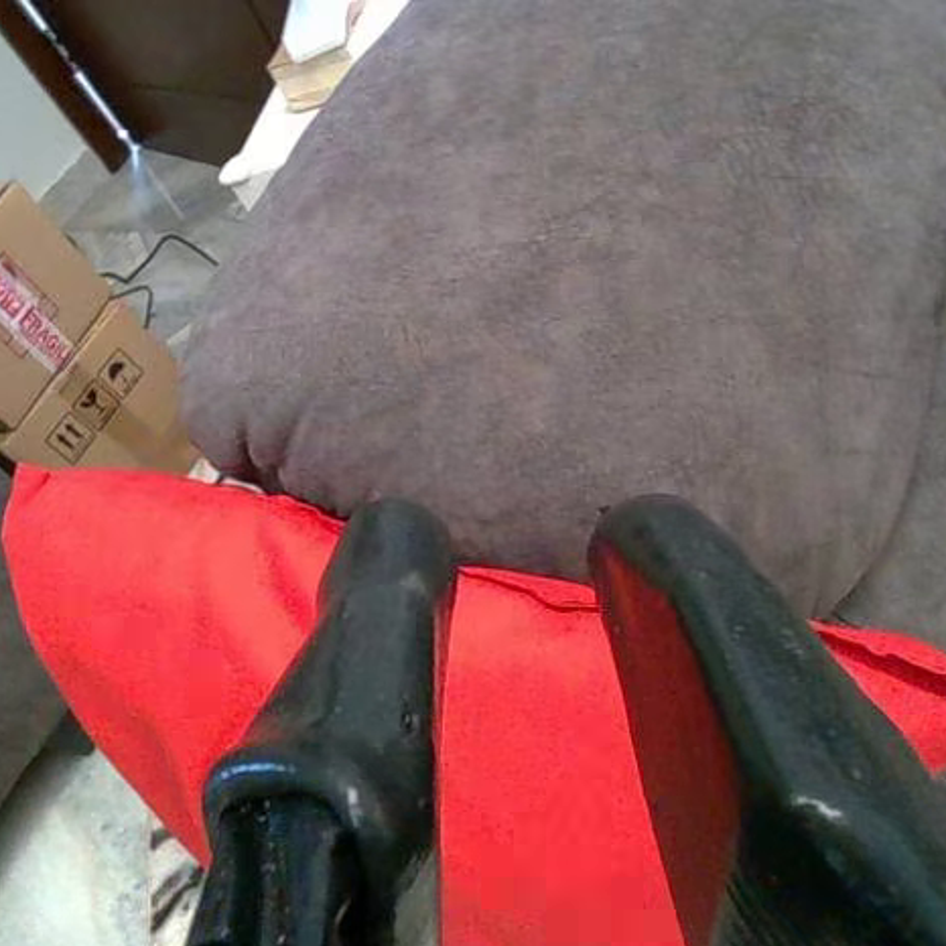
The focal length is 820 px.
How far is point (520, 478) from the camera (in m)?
0.241
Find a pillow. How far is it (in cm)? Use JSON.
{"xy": [589, 254], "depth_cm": 24.5}
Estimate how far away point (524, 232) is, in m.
0.252
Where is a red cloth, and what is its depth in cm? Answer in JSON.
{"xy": [165, 589], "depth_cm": 30.1}
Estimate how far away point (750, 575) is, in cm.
7.8
